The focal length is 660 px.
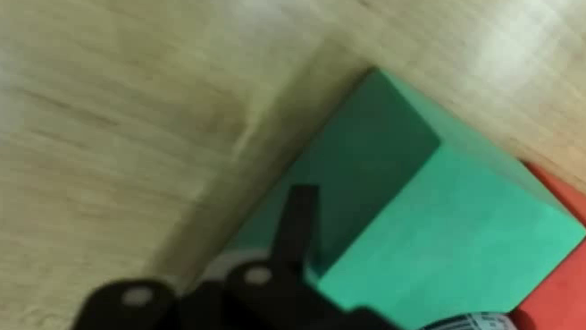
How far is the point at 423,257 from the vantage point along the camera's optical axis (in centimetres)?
16.5

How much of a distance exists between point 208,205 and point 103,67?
0.165ft

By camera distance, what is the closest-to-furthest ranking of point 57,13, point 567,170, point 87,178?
point 57,13
point 87,178
point 567,170

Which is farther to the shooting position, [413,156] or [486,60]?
[486,60]

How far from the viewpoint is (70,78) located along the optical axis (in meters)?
0.149

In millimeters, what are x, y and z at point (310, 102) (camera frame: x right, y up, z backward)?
(5, 16, -172)

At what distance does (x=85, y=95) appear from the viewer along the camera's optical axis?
15.3 centimetres

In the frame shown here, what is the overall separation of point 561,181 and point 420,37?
9.2 centimetres

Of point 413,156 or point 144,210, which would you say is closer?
point 413,156

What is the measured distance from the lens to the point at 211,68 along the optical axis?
0.518ft

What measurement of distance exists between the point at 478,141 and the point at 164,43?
88 mm

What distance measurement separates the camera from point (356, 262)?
0.512ft

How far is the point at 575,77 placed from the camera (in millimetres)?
198

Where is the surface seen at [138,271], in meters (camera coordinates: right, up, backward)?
(-0.042, -0.029, -0.190)

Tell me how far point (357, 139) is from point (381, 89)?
14mm

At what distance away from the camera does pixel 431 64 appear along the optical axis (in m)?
0.177

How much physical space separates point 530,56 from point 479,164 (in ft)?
0.174

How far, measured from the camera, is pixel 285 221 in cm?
13.6

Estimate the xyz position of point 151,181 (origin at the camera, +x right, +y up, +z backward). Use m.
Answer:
(-0.035, -0.004, -0.173)

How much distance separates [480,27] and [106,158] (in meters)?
0.103

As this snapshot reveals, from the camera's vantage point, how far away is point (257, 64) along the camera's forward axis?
0.529ft

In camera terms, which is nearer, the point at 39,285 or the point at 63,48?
the point at 63,48

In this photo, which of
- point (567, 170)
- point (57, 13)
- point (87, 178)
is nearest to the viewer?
point (57, 13)
